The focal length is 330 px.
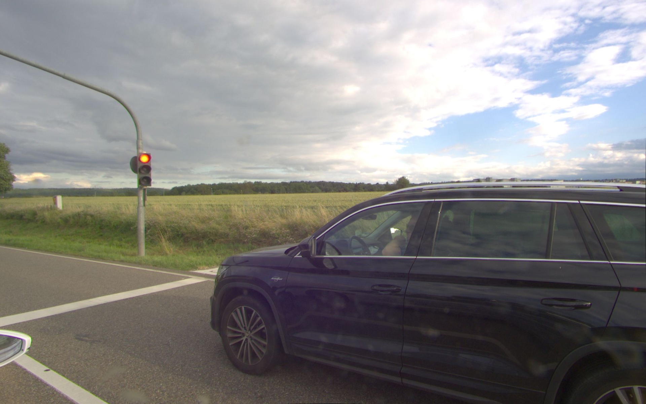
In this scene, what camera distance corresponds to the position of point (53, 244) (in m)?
14.9

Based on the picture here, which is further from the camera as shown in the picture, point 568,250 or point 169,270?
point 169,270

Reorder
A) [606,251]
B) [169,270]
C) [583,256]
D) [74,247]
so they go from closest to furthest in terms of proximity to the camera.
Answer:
1. [606,251]
2. [583,256]
3. [169,270]
4. [74,247]

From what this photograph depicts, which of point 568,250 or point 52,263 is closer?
point 568,250

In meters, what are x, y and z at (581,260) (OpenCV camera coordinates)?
(1.59, 0.31, 2.03)

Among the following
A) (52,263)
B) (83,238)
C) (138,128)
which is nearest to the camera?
(52,263)

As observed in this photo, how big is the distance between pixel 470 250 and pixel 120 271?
334 inches

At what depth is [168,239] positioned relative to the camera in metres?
15.4

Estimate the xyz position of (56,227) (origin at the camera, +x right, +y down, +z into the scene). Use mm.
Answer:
(-18277, 1256, 22576)

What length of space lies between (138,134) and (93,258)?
4190mm

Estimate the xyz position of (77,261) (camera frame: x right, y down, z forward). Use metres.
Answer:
(-7.39, 1.54, 9.95)

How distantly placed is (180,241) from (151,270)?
22.6 ft

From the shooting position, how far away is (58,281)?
7143 mm

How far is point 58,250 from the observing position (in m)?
12.5

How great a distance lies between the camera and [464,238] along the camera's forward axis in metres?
2.27

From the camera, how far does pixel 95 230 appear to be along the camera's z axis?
64.5 feet

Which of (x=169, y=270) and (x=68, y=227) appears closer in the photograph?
(x=169, y=270)

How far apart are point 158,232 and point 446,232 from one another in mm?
16533

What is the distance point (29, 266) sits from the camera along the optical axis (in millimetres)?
8935

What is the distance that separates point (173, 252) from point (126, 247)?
308 centimetres

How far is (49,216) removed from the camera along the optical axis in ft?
79.9

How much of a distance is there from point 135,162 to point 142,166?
526mm

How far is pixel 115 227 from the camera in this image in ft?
61.8
